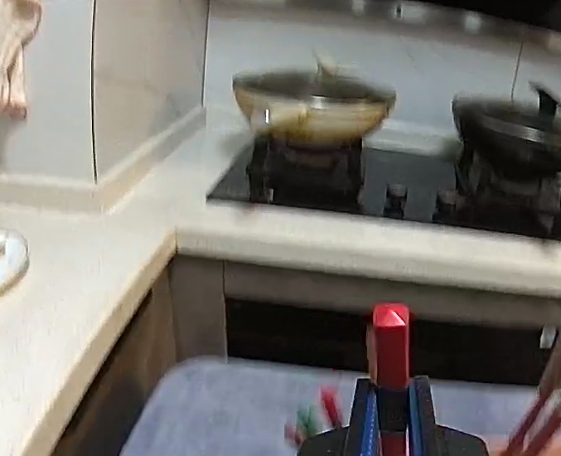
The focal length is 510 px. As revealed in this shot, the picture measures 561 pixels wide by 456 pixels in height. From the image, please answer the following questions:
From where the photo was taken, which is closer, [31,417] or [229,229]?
[31,417]

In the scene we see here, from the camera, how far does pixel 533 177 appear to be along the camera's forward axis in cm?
91.3

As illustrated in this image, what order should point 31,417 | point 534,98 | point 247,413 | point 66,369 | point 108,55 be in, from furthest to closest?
point 534,98 → point 108,55 → point 247,413 → point 66,369 → point 31,417

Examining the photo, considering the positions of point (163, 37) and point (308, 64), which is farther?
point (308, 64)

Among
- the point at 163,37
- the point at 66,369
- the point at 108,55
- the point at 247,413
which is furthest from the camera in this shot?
the point at 163,37

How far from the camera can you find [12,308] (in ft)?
1.889

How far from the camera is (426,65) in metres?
1.179

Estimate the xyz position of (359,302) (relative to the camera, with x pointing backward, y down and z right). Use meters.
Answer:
(-0.814, 0.120, 0.127)

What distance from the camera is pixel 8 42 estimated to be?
2.244ft

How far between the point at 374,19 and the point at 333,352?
0.789 meters

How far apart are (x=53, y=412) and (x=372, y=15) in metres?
1.076

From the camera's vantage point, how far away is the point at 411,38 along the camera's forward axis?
45.55 inches

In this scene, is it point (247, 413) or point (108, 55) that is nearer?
point (247, 413)

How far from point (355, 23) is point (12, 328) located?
3.285 ft

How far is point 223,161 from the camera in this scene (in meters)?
1.075

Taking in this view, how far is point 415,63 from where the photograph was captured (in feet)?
3.870

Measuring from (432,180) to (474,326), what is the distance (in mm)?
365

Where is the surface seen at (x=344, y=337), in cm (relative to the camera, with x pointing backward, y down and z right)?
(-85.5, 18.6, 10.7)

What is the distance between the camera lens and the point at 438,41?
1147 mm

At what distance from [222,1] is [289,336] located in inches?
32.93

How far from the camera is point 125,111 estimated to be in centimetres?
86.8

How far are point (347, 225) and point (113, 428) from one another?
0.479m

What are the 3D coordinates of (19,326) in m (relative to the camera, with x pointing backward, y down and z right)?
(-0.547, 0.109, -0.319)
